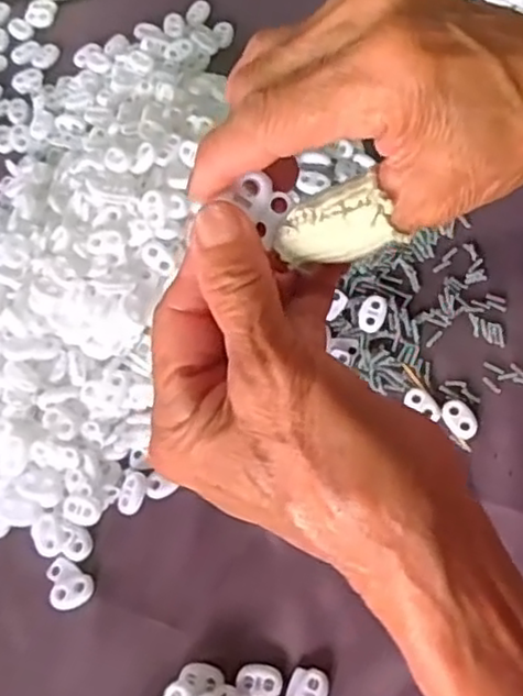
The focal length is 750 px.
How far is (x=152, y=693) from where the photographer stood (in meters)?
0.398

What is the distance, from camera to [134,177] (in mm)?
452

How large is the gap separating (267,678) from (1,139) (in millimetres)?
390

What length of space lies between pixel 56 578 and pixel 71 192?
8.69 inches

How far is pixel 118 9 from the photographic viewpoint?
0.567m

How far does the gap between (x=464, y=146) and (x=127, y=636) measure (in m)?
0.321

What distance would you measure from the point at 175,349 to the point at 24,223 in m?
0.290

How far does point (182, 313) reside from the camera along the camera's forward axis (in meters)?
0.227

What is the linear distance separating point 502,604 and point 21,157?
44.3 cm

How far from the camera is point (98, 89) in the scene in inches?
20.82

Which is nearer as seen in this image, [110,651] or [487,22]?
[487,22]

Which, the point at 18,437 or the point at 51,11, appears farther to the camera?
the point at 51,11

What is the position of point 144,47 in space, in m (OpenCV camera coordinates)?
(-0.084, -0.218, 0.531)

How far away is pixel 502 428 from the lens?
408 mm

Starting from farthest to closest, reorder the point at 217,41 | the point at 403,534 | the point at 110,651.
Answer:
the point at 217,41 > the point at 110,651 > the point at 403,534

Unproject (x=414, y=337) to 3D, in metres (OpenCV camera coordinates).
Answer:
(0.091, -0.007, 0.437)

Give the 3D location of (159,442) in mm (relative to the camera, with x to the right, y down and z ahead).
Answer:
(-28, 26, 221)

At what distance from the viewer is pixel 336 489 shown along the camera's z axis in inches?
7.74

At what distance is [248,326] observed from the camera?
0.207 meters

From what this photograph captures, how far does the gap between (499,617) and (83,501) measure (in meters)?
0.268

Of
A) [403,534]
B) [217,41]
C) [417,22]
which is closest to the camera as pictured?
[417,22]

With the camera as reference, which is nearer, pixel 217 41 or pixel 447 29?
pixel 447 29

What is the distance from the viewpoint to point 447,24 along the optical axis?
181 mm
